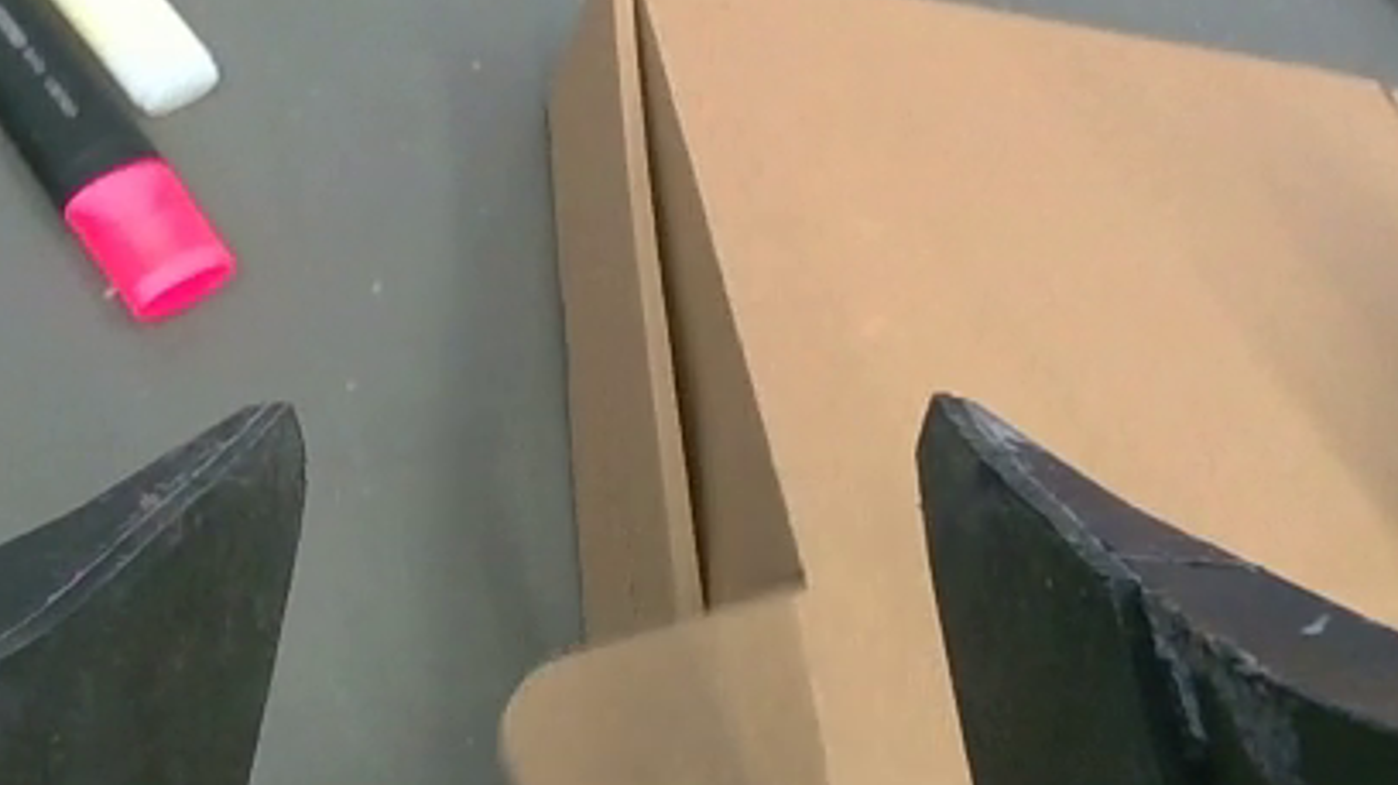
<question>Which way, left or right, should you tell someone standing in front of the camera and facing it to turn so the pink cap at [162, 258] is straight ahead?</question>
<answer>Right</answer>
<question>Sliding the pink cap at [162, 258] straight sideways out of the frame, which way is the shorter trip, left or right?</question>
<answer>Left</answer>
